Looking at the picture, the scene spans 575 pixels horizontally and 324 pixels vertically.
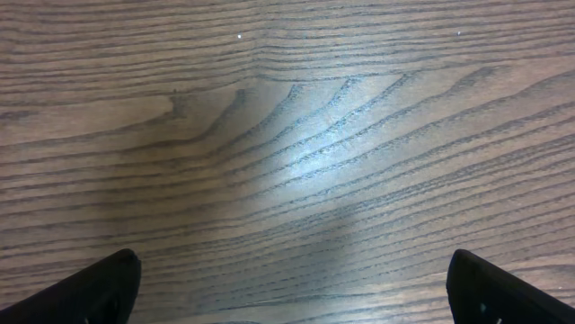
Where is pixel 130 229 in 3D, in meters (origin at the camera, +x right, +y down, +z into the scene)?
(-0.086, 0.036, 0.158)

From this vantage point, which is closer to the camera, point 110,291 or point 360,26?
point 110,291

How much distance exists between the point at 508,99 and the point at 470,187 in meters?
0.06

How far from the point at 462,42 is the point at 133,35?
0.18 metres

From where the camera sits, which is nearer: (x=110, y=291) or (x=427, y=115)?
(x=110, y=291)

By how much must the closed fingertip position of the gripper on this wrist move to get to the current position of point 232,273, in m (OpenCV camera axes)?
(-0.031, 0.028, 0.068)

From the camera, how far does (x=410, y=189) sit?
170mm

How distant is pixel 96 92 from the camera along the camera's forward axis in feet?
0.51

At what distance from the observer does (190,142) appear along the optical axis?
0.523 feet

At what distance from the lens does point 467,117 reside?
0.561ft

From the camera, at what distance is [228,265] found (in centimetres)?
16.3

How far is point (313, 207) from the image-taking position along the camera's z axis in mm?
166

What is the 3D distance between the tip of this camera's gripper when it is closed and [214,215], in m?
0.08

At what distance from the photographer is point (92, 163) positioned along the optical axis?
15.6 cm

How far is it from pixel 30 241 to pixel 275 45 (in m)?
0.17

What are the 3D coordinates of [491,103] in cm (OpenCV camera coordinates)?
(12.1, -3.5, 17.2)

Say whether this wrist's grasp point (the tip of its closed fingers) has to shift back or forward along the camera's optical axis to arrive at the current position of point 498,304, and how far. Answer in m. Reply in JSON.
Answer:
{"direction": "back", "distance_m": 0.028}

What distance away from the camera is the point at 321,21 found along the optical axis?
16.2cm

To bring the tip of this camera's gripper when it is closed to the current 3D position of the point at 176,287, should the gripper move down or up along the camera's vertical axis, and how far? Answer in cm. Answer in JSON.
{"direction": "down", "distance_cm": 3.6}

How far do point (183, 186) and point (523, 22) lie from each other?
0.22 m

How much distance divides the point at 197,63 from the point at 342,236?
0.13m

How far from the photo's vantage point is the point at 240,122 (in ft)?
0.53

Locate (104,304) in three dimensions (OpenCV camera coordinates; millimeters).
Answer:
(-50, 38, 78)

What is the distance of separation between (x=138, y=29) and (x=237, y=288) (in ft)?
0.50
